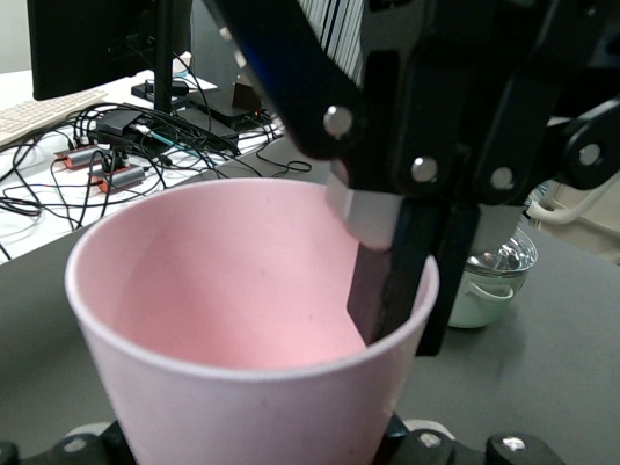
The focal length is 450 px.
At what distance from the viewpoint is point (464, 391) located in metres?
0.673

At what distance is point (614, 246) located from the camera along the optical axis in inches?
62.64

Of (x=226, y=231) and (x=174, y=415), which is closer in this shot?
(x=174, y=415)

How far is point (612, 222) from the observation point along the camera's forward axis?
1.553 m

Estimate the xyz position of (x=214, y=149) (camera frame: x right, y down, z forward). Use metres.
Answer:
(-0.229, -0.200, 1.077)

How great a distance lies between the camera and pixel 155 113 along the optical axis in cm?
101.0

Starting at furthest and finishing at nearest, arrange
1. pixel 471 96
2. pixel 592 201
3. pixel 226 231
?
pixel 592 201 > pixel 226 231 > pixel 471 96

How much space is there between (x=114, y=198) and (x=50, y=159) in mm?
196

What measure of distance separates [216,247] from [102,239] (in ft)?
0.126

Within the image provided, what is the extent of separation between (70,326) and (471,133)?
0.628 metres

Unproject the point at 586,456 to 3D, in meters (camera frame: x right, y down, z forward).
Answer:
(0.388, 0.314, 0.631)

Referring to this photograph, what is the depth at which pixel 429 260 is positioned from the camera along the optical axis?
0.108m

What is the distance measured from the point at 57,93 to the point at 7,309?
1.446ft

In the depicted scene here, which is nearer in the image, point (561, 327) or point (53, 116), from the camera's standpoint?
point (561, 327)

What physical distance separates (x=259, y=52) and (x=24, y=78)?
141.2 cm

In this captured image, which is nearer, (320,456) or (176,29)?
(320,456)

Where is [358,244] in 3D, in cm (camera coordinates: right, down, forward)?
(1.3, 0.3, 12.5)

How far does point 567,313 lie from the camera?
0.904m

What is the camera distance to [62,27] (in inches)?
30.47

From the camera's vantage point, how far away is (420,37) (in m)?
0.090

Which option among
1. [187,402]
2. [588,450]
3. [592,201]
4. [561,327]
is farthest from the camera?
[592,201]

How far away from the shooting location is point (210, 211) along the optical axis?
0.127 m

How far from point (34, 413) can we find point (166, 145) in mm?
656
